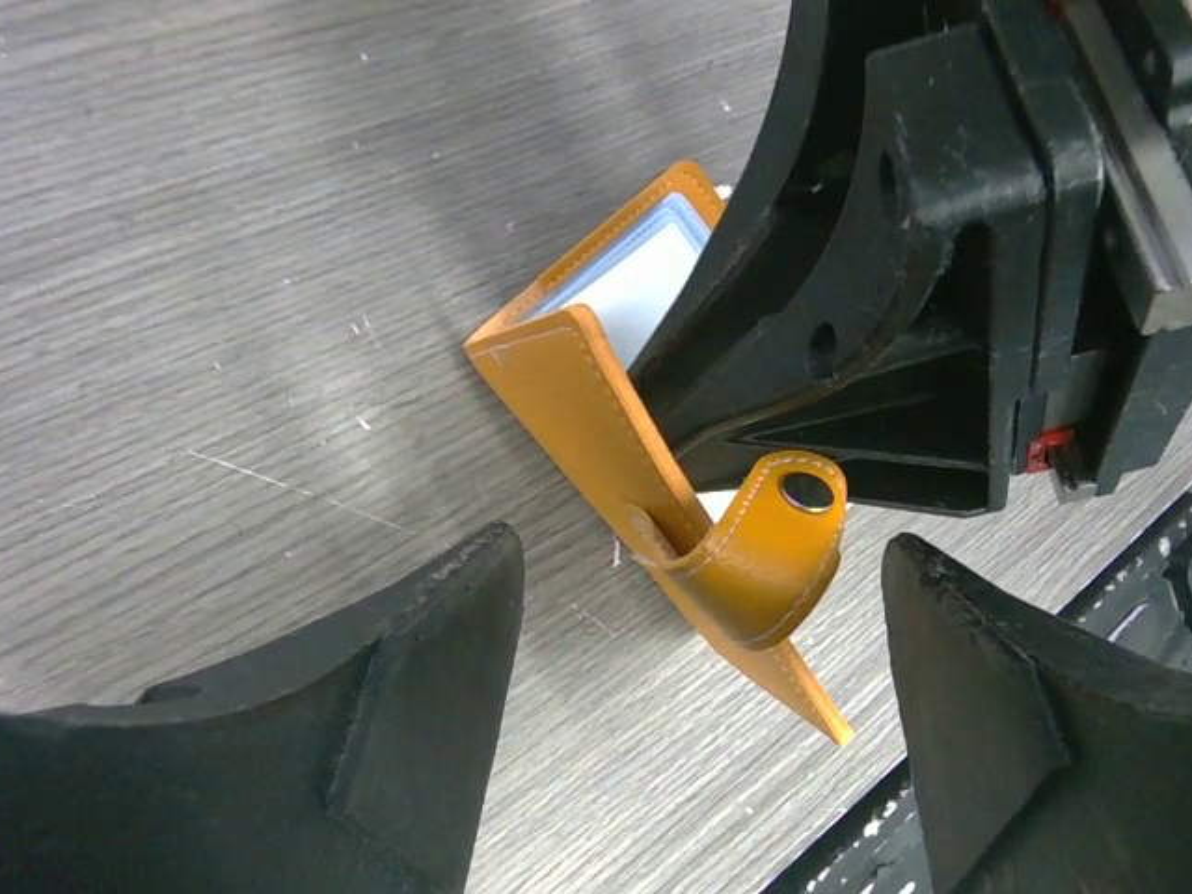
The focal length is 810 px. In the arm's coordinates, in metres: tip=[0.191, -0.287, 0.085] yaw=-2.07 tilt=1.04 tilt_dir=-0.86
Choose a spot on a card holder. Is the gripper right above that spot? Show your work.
Card holder: pixel (744, 568)
Where the gripper would land: (699, 548)
Offset right in the picture ≈ -0.005 m, ignoring height (the point only appears right of the landing spot because of the viewpoint)
Offset up in the picture ≈ -0.002 m
Picture right, in the arm's axes = (cos(yaw), sin(yaw)) = (cos(-2.07), sin(-2.07)) = (-0.479, -0.878)
Picture up, in the arm's axes = (-sin(yaw), cos(yaw)) = (0.878, -0.479)
Move = offset right * picture right + offset up * picture up = -0.005 * (-0.479, -0.878) + (-0.002) * (0.878, -0.479) = (0.001, 0.005) m
Target = tip + move = (0.191, -0.287) + (0.001, 0.005) = (0.192, -0.282) m
Length of the move = sqrt(0.001^2 + 0.005^2) = 0.005 m
Lined up (within 0.02 m)? 0.005 < 0.02, so yes
